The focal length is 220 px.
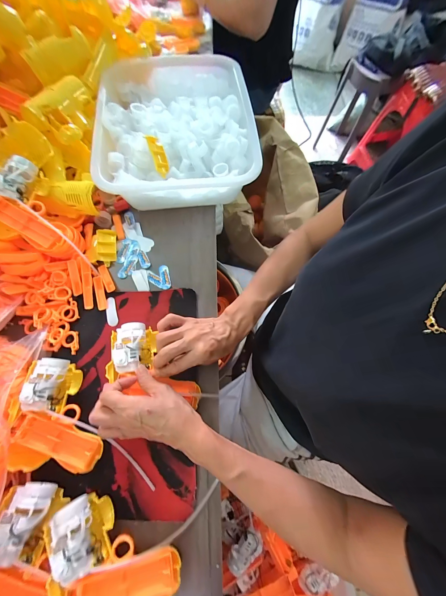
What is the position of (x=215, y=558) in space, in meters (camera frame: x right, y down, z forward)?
(-0.009, 0.321, 0.271)

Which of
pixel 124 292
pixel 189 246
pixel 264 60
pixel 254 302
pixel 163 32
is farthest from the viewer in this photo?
pixel 264 60

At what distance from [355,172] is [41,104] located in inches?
34.68

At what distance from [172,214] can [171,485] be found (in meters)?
0.458

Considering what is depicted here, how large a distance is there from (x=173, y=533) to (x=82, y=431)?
17.2cm

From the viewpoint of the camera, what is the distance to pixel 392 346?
0.531ft

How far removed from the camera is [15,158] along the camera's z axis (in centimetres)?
36.9

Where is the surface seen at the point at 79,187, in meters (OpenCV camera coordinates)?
(-0.259, -0.200, 0.410)

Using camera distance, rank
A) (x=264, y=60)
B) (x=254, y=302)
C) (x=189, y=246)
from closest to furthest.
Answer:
(x=254, y=302) → (x=189, y=246) → (x=264, y=60)

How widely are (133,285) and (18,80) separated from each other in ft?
1.598

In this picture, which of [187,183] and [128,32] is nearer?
[187,183]

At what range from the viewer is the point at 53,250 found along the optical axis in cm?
37.8

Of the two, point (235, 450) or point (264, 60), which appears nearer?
point (235, 450)

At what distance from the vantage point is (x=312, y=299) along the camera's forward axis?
0.243 metres

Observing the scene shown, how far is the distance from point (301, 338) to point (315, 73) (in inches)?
90.71

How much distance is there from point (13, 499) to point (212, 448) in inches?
9.64

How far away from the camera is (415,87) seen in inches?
39.58

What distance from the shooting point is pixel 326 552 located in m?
0.218

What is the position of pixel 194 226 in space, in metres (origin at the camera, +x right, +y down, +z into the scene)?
(-0.060, -0.146, 0.462)

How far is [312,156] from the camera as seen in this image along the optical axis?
4.959ft

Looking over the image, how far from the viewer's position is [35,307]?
1.208 feet

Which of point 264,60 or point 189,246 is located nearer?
point 189,246

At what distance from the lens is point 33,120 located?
1.330 ft
